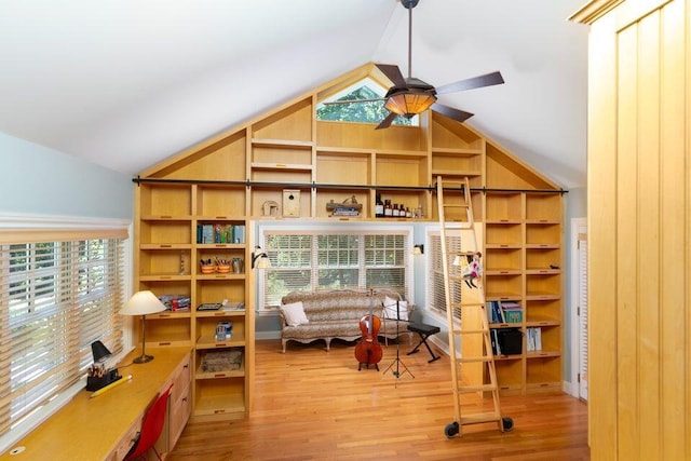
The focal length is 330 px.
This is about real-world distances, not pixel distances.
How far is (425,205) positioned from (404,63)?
1.55 m

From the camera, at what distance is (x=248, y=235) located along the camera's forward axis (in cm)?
355

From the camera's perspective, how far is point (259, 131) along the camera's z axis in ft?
12.2

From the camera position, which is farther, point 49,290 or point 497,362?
point 497,362

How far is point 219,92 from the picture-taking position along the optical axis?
2508 millimetres

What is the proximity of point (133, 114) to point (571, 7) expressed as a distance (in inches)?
110

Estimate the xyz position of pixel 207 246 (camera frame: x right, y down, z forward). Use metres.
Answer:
(-1.41, 0.17, 3.42)

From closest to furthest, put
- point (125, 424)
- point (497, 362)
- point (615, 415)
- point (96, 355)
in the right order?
point (615, 415) < point (125, 424) < point (96, 355) < point (497, 362)

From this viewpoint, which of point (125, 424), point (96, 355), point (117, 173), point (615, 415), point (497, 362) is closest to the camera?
point (615, 415)

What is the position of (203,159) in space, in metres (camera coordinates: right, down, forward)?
(-1.54, -0.77, 3.61)

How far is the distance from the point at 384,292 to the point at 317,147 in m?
3.57

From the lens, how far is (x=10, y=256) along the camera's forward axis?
185cm

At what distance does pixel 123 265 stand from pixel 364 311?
158 inches

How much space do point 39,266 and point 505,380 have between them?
4.77 metres

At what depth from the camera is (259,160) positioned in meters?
3.76

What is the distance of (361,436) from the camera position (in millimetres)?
3225

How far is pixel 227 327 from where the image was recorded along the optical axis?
359cm

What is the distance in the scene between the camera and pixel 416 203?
13.4ft

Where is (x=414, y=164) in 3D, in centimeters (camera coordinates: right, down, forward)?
(84, -81, 407)

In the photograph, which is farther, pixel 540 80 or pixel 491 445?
pixel 491 445

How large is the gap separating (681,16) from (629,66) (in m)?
0.14

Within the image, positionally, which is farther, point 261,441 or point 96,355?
point 261,441

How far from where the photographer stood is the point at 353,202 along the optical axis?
12.5 feet
